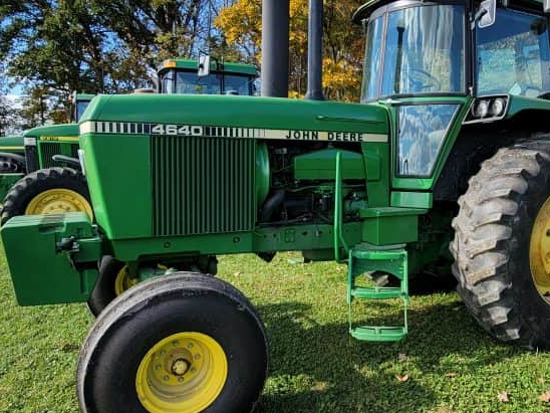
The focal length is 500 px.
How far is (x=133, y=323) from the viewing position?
7.05 ft

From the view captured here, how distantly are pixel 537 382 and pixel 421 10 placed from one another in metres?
2.39

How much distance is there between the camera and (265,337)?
7.57 feet

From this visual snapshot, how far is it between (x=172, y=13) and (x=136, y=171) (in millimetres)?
22563

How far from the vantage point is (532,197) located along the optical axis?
2.78 m

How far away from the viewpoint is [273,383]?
8.83 ft

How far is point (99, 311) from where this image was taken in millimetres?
3495

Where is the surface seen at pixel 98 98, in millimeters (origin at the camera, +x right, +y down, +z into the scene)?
(-884, -555, 2680)

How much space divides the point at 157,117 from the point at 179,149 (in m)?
0.20

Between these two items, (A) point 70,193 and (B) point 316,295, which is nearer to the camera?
(B) point 316,295

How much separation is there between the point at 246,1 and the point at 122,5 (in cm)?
1021

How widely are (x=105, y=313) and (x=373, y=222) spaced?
162 cm

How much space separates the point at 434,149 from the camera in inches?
124

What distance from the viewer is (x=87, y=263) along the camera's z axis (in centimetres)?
275

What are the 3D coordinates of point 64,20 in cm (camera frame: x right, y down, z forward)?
(-840, -760, 2139)

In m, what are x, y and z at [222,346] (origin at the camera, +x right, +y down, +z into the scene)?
(-0.22, 0.61, 2.24)

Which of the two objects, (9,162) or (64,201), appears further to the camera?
(9,162)

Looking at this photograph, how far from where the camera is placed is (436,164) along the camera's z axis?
10.3 feet

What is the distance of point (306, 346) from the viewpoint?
3.14 m

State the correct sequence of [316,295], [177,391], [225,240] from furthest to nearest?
[316,295]
[225,240]
[177,391]

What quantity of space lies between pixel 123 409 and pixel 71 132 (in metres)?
6.69

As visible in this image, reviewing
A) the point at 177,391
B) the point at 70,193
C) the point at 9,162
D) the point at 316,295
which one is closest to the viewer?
the point at 177,391

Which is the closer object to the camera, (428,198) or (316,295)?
(428,198)
